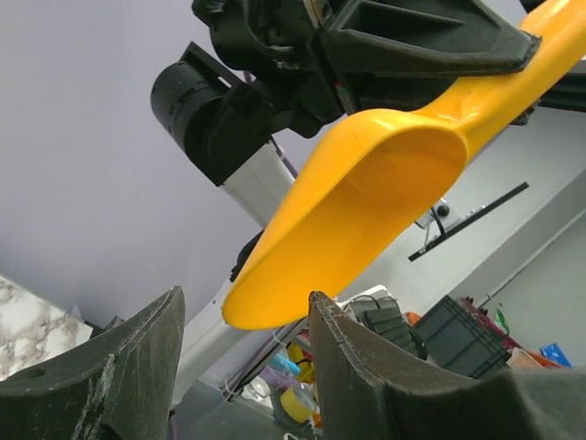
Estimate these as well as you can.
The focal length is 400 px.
Question: Which way — left or right — should the gripper slide to line up with the yellow-orange scoop near (385, 163)?
1. right
2. left
Answer: 1. right

Question: To withdraw sideways from the handle near (480, 106), should the gripper move to the left or to the right?
1. left
2. right
Answer: 1. left

